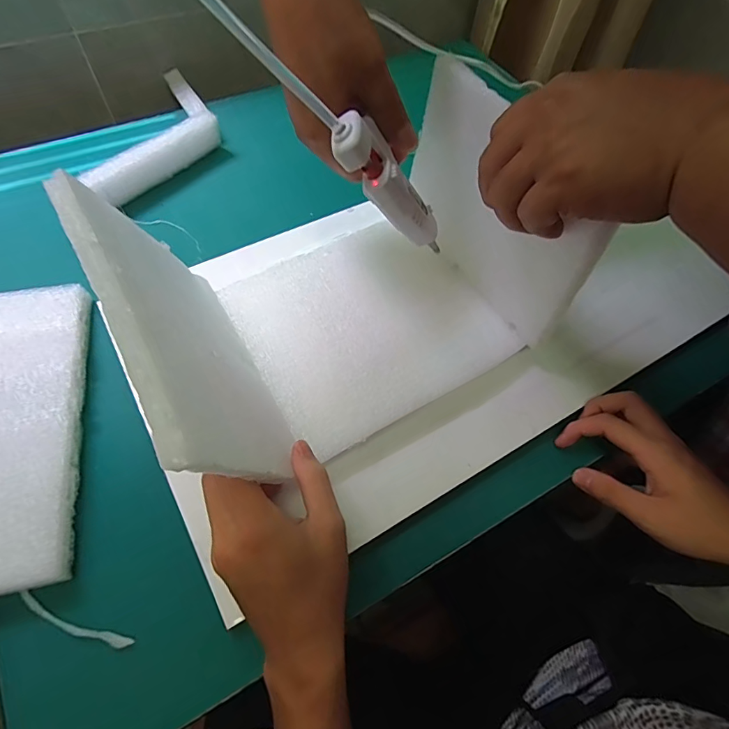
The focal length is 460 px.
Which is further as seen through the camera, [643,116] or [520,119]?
[520,119]

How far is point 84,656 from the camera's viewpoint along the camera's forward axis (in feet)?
0.93

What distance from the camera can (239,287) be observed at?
15.89 inches

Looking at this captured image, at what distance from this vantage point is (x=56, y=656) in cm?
28.2

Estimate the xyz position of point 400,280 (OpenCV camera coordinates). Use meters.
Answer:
(0.033, -0.076, 0.416)

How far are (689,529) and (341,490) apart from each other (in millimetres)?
240

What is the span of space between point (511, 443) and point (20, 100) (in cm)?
75.6

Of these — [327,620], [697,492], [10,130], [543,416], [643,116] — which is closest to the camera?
[643,116]

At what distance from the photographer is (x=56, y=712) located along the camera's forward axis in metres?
0.27

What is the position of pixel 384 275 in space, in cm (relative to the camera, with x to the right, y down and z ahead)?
(1.8, -8.1, 41.6)

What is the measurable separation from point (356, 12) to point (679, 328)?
0.38 m

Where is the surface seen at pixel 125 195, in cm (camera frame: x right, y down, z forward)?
(-24.7, -17.4, 47.8)

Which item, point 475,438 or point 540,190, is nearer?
point 540,190

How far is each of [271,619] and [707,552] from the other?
28.9 centimetres

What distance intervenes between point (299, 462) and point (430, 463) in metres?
0.11

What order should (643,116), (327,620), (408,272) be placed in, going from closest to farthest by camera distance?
1. (643,116)
2. (327,620)
3. (408,272)

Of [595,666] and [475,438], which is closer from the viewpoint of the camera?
[475,438]

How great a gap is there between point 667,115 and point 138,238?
300 mm

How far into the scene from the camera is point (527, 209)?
0.27m

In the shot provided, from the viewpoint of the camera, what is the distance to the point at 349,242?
1.435ft

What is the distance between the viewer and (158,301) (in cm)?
25.8

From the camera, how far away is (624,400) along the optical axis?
0.36m

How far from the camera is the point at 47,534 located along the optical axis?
298 mm
